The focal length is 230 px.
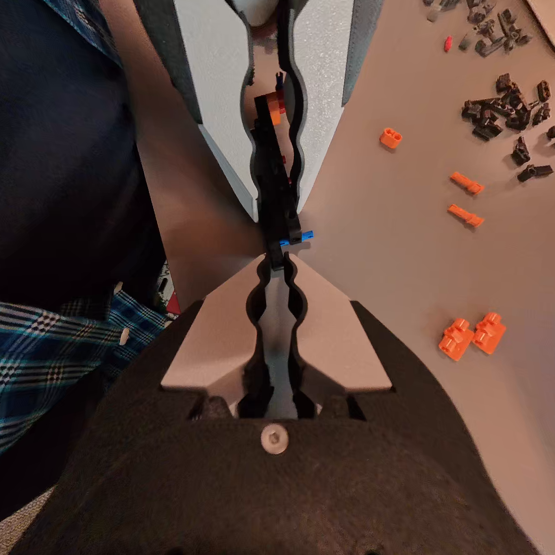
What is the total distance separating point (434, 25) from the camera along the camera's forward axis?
235 millimetres

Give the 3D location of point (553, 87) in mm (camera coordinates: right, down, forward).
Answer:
(272, -187, 230)

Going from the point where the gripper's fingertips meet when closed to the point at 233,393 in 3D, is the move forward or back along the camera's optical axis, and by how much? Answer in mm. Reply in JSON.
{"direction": "back", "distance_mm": 83}

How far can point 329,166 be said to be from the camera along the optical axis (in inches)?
7.12

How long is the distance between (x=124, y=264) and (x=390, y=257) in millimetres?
198

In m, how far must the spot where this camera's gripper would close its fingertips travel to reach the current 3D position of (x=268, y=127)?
0.089

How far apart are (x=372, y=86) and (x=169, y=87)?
17.2 cm

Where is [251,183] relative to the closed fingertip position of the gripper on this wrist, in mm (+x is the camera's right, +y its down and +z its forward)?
(-15, -38, -20)

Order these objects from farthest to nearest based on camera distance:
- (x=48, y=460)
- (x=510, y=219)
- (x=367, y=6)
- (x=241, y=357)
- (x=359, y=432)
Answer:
(x=510, y=219), (x=48, y=460), (x=367, y=6), (x=241, y=357), (x=359, y=432)

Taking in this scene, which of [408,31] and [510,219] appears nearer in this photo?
[510,219]

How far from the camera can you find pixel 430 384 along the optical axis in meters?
0.065

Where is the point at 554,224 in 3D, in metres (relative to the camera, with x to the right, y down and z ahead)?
(0.223, -0.043, 0.188)

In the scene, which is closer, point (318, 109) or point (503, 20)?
point (318, 109)

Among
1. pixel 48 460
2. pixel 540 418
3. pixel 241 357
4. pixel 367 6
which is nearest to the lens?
pixel 241 357

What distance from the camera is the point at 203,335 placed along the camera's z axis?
7.8 centimetres

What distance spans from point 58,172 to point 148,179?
5.8cm

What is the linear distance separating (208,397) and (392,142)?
21.7 cm

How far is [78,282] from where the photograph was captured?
0.139 m

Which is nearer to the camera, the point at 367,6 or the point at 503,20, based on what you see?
the point at 367,6

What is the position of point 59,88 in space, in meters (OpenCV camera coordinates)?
(-0.104, -0.090, 0.111)

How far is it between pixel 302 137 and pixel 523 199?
0.203 meters

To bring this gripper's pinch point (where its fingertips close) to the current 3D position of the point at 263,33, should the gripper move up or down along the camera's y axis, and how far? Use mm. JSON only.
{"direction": "up", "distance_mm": 114}

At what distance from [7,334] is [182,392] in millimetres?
72

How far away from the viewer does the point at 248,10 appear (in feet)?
0.344

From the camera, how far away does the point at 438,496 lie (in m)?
0.042

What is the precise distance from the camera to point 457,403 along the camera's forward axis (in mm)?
146

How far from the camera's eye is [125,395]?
0.061 meters
